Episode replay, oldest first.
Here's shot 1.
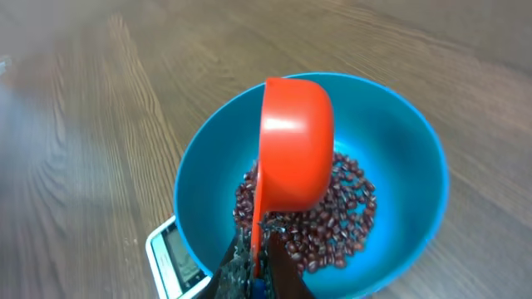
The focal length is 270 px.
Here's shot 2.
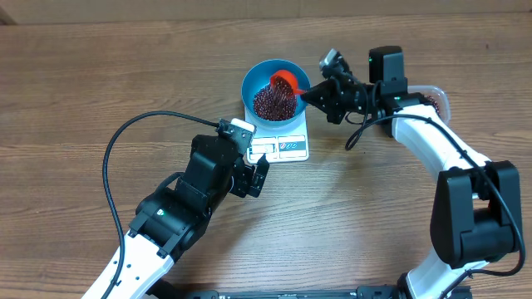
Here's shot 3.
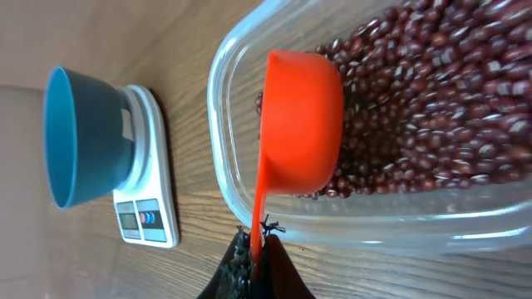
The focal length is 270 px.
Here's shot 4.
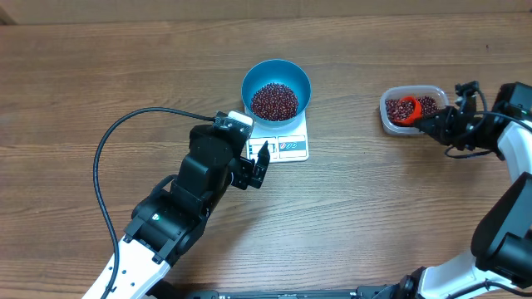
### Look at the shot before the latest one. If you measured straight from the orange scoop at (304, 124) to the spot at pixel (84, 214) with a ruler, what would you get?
Roughly 68.9 cm in a straight line.

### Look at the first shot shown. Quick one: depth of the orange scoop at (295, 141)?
Maybe 10.4 cm.

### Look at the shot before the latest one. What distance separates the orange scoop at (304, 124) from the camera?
The camera is 9.2 cm from the orange scoop at (304, 124).

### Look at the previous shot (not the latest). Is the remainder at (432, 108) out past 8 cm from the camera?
yes

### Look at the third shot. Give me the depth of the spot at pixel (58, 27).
The camera is 58.6 cm from the spot at pixel (58, 27).

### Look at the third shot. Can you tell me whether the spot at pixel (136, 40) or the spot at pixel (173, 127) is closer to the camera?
That would be the spot at pixel (173, 127).

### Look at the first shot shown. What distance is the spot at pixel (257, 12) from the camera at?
Close to 53.0 cm.

